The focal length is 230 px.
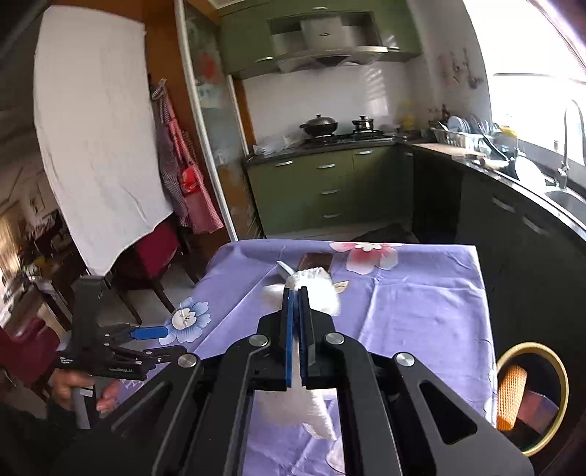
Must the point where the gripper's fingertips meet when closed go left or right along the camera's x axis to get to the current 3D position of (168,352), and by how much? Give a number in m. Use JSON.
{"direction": "left", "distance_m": 0.139}

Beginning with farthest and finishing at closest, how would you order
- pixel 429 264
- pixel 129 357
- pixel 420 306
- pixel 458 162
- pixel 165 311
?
pixel 165 311
pixel 458 162
pixel 429 264
pixel 420 306
pixel 129 357

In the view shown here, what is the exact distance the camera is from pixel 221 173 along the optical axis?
1.356m

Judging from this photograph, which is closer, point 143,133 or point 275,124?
point 143,133

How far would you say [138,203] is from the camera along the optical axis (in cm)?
97.7

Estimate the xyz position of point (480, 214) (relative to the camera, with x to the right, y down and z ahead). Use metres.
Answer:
(0.829, -0.117, 0.721)

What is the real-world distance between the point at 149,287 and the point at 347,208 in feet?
5.374

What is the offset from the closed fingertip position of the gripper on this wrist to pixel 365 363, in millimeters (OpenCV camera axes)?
(23, 3, -66)

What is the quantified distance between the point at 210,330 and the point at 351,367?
392 mm

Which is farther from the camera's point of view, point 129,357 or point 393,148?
point 393,148

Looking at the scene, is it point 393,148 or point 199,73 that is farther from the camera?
point 393,148

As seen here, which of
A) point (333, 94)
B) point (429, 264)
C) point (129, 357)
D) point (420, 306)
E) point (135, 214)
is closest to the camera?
point (129, 357)

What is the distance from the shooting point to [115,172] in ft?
2.703

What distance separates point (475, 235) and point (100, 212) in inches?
67.60

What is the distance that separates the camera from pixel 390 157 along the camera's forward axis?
162.6 centimetres

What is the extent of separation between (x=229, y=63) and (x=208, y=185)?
1.227m

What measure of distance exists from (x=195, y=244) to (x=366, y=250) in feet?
4.709

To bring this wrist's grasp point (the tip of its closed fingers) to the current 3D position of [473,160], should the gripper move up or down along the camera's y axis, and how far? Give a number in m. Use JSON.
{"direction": "up", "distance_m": 0.443}

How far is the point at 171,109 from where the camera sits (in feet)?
3.503

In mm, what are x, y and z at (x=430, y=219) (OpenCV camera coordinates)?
(916, -148, 1274)

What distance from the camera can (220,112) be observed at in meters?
1.425

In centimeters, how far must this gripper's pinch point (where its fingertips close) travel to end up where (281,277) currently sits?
36.7

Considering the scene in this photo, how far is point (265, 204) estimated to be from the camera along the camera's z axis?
195.2 centimetres

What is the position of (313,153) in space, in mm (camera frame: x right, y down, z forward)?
(181, -704, 1700)

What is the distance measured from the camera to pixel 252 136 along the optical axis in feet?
6.797

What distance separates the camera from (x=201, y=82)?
1129mm

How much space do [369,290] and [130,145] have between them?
4.187 feet
